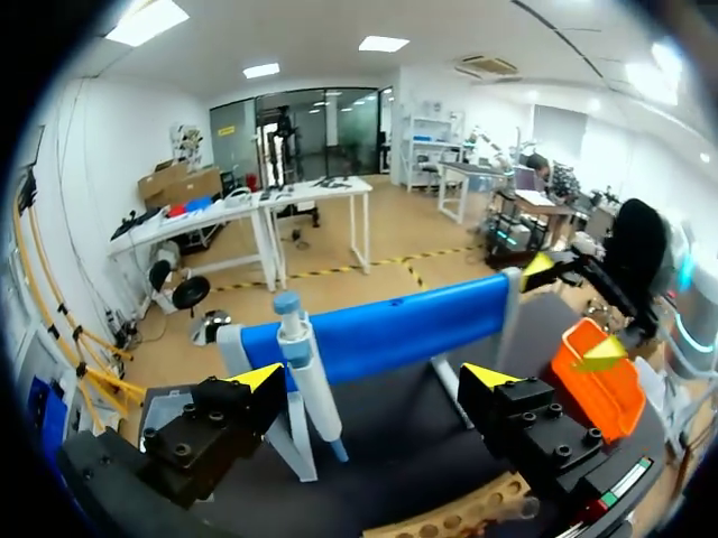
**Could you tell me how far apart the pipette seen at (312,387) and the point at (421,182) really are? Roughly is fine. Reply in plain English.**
My estimate is 4.6 meters.

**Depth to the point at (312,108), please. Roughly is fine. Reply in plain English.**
Roughly 4.2 meters.

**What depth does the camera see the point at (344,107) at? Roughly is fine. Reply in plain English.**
Roughly 4.4 meters from the viewpoint.

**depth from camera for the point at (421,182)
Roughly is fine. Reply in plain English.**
About 4.2 meters.

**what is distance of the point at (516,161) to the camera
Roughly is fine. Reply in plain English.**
2.3 meters, roughly.

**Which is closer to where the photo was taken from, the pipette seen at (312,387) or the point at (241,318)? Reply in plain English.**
The pipette seen at (312,387), by the look of it.

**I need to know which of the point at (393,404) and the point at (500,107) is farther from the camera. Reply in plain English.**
My answer is the point at (500,107).

